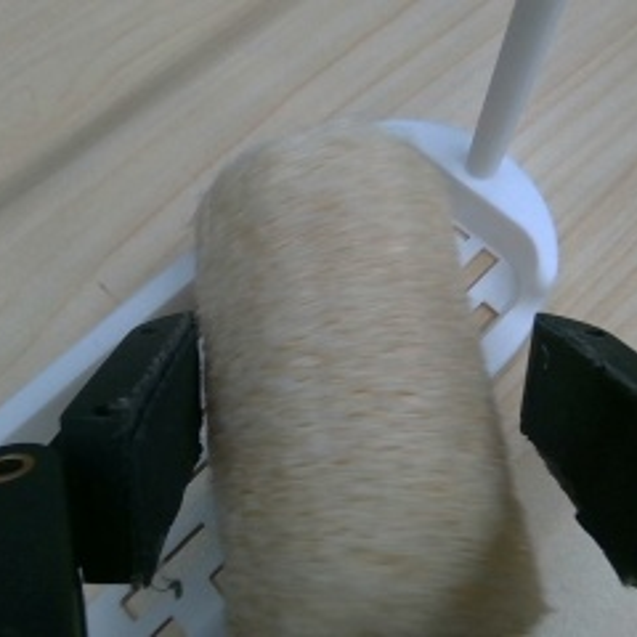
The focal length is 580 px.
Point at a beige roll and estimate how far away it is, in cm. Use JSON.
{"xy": [354, 386], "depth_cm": 8.3}
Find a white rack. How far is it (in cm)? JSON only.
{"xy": [521, 232], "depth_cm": 12.7}
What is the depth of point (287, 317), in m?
0.089
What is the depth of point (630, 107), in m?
0.157
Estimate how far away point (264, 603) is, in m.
0.068
